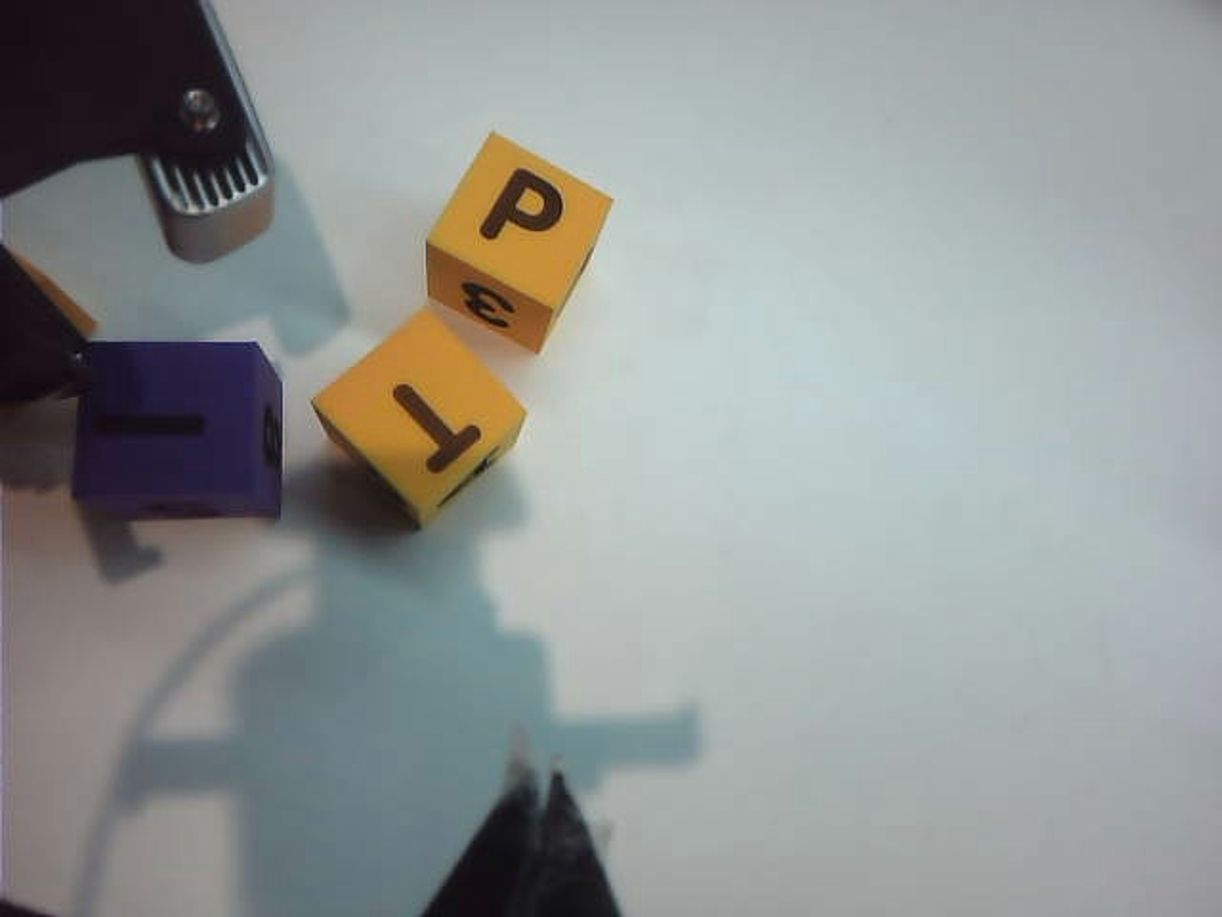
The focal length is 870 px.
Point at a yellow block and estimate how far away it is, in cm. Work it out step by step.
Position in the image: (516, 234)
Edges: (472, 316), (552, 164)
Apparent span = sqrt((552 - 472)**2 + (316 - 164)**2) = 172 px
Physical span ~ 6.5 cm
Depth = focal length * physical span / apparent span = 870 * 6.5 / 172 = 32.9 cm
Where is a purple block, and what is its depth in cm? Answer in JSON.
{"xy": [176, 419], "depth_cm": 27.0}
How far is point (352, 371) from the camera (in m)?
0.285
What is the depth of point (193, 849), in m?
0.291
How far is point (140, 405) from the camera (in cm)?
26.9
